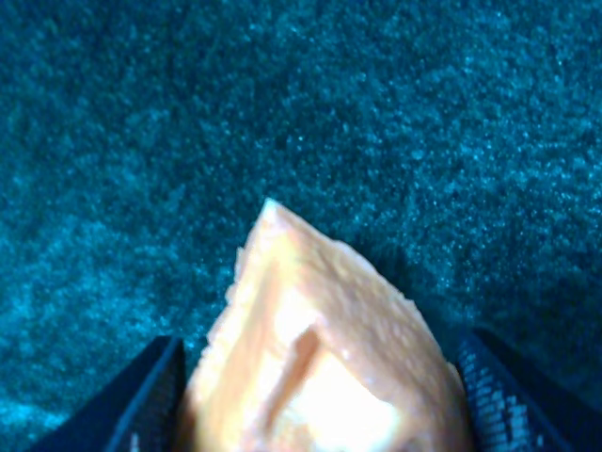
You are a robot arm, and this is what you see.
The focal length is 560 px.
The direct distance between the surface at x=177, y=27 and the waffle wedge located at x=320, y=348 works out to 0.08 m.
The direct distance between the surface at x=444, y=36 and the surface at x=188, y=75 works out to 0.06 m.
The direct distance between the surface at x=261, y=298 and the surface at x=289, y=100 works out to 0.06 m.
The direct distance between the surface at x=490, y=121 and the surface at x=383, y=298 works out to 0.06 m.
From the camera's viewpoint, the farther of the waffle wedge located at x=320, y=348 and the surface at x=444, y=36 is the surface at x=444, y=36.
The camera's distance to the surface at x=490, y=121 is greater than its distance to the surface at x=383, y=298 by 0.04 m.
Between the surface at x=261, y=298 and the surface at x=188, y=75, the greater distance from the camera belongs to the surface at x=188, y=75.
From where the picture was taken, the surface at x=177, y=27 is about 0.13 m away.
